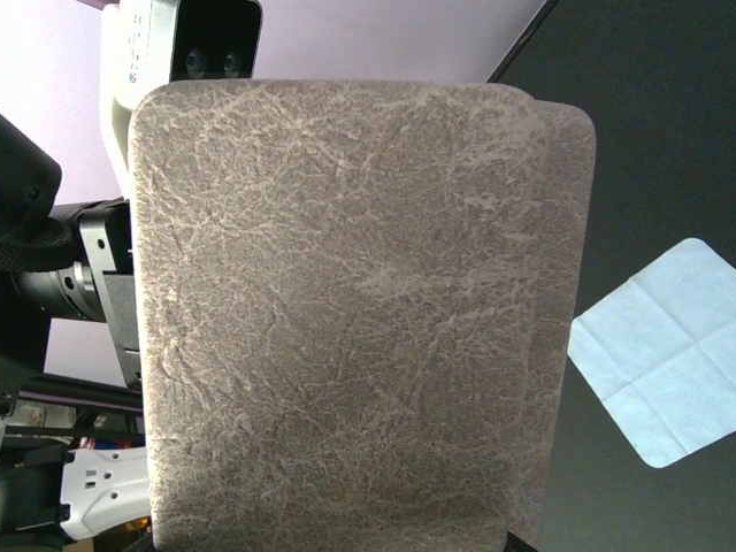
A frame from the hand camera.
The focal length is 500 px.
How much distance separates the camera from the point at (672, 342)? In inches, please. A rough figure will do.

16

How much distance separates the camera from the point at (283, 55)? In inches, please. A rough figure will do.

22

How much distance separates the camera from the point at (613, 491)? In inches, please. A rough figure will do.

16

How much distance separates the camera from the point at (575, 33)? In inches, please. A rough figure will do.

23

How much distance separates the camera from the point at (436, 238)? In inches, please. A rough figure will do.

3

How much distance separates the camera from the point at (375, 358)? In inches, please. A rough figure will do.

3

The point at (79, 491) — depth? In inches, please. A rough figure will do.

15

